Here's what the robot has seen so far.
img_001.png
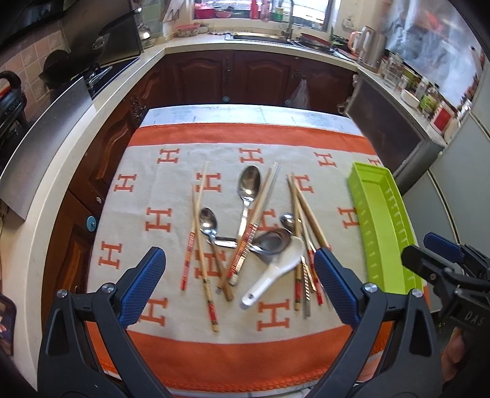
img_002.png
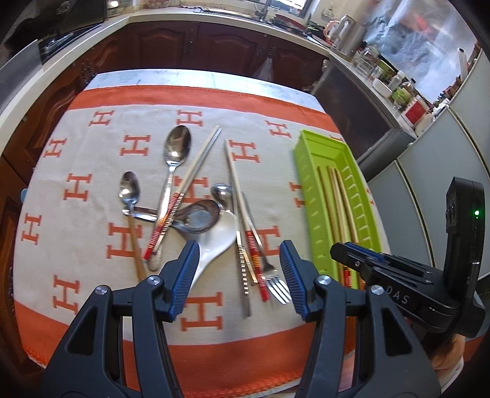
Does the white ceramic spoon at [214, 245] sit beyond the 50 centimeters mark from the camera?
No.

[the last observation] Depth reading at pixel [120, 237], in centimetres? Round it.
19

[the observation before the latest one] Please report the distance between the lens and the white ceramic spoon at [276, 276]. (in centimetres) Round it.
25

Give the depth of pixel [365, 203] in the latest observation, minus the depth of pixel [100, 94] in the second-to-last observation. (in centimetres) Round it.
-10

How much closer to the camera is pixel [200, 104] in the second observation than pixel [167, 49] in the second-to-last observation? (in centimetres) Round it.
34

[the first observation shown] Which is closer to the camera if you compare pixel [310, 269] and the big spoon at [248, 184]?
pixel [310, 269]

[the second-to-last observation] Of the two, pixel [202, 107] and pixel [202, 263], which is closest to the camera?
pixel [202, 263]

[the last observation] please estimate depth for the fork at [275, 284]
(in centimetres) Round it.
21

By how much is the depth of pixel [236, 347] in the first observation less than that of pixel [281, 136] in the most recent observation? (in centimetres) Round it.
16

